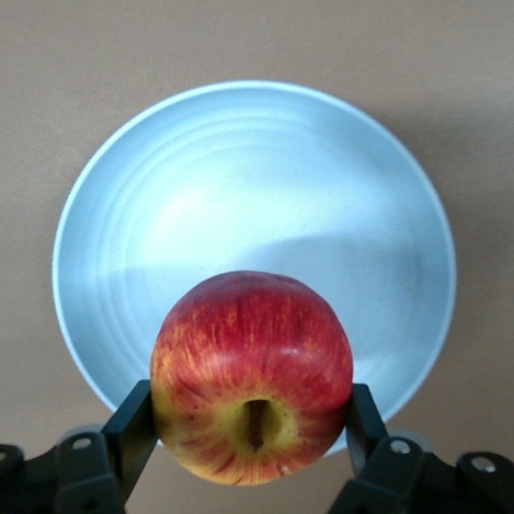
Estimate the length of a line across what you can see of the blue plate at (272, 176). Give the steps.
Actual size ~ 19.3 cm
Edges: (55, 240), (453, 254)
Size in pixels = sqrt((453 - 55)**2 + (254 - 240)**2) = 398 px
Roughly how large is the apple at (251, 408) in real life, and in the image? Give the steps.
Actual size ~ 6.9 cm
Edges: (251, 272), (251, 483)
Size in pixels = 483 - 272 = 211 px
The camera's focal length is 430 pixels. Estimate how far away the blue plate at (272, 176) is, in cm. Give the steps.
Depth = focal length * actual size / size in pixels = 430 * 19.3 / 398 = 20.9 cm
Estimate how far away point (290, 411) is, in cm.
13.0
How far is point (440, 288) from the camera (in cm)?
21.4
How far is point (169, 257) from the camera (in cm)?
22.2
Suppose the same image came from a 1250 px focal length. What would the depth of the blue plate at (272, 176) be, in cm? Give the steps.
Depth = focal length * actual size / size in pixels = 1250 * 19.3 / 398 = 60.6 cm
